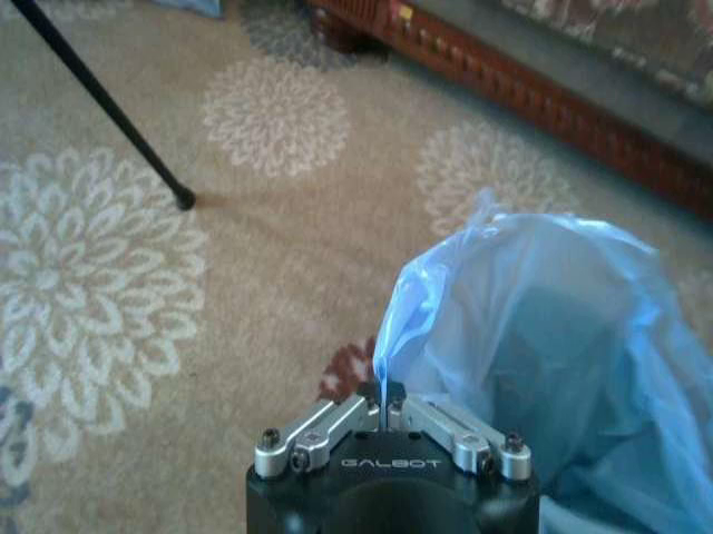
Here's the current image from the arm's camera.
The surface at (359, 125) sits 85.9 cm from the camera.
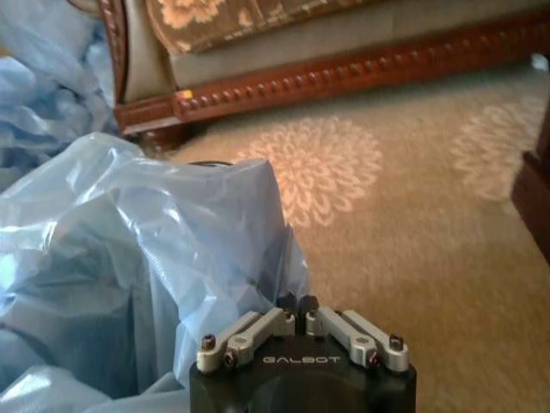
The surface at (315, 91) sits 82.4 cm from the camera.
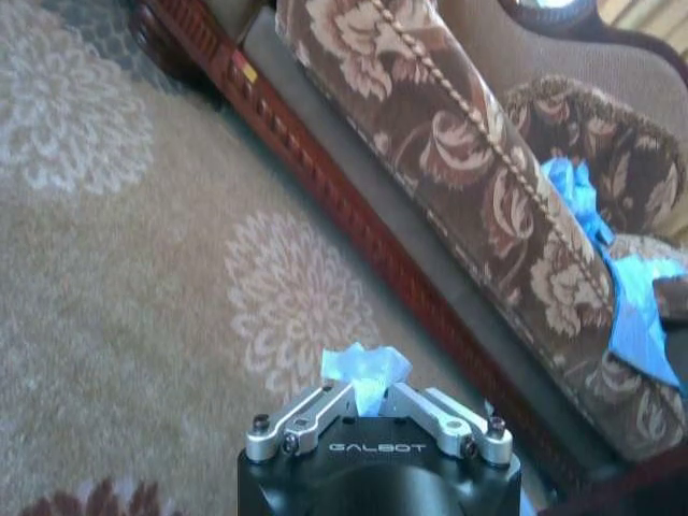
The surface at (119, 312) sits 46.7 cm from the camera.
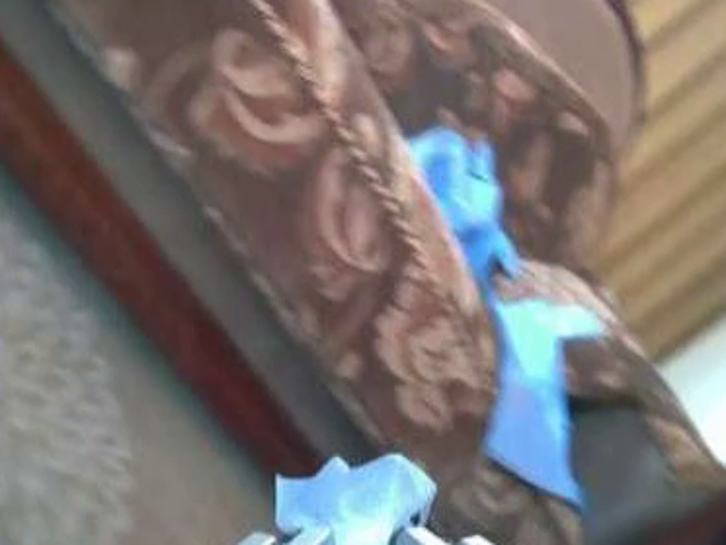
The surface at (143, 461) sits 87.2 cm from the camera.
